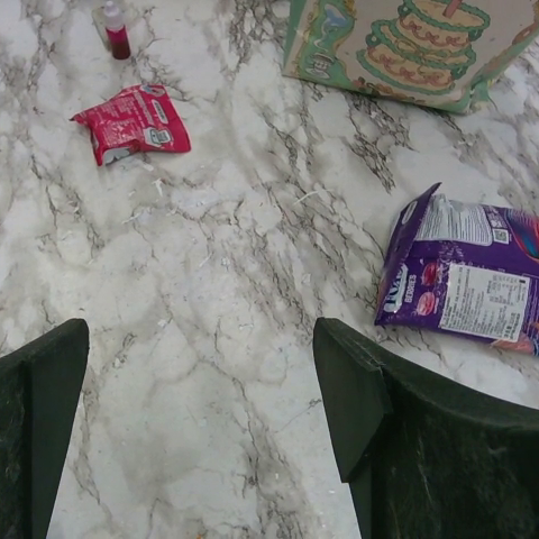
State whether the red packet at (137, 120) appears left or right of the gripper.

Left

Camera view: the purple snack packet at (472, 272) left or right of the gripper?

Right

How much left-right adjustment before the fingers are lined up with the bare marble at (200, 261)?

Left: 8 millimetres

Estimate how far from the lens the red packet at (137, 120) is.

410 millimetres

